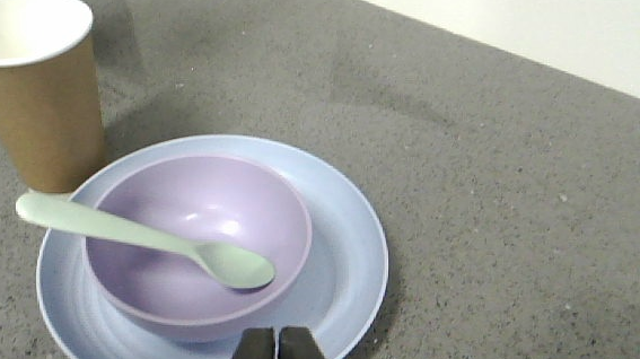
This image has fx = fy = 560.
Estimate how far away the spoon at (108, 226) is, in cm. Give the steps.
Real size ~ 15.8 cm
Endpoints: (19, 197), (272, 279)
Size in the image = sqrt((272 - 19)**2 + (279 - 197)**2) = 266 px
Depth = focal length * real size / size in the image = 560 * 15.8 / 266 = 33.3 cm
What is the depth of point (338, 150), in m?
0.488
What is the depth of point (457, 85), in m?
0.562
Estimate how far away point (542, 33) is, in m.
0.575
